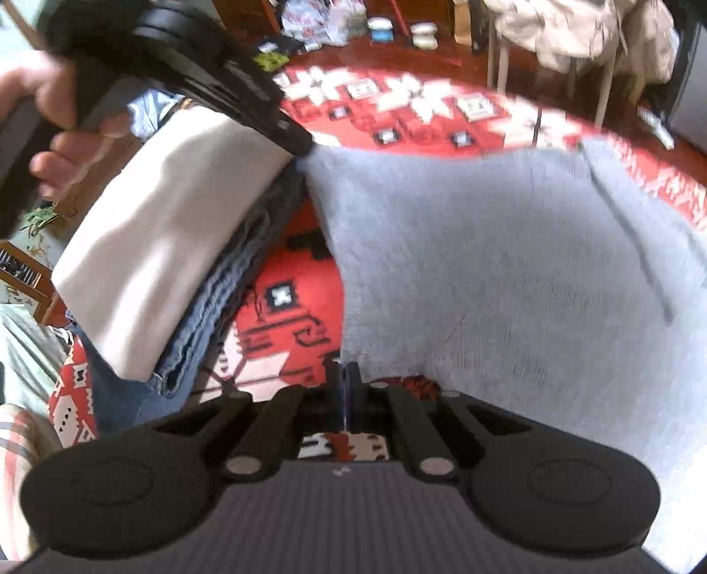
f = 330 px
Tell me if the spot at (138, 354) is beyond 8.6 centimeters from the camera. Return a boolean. true
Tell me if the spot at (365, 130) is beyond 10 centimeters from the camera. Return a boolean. true
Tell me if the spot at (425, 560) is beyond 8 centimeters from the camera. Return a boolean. false
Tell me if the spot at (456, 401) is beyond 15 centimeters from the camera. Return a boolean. false
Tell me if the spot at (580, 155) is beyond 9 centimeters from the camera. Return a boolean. true
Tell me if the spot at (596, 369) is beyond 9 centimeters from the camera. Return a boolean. true
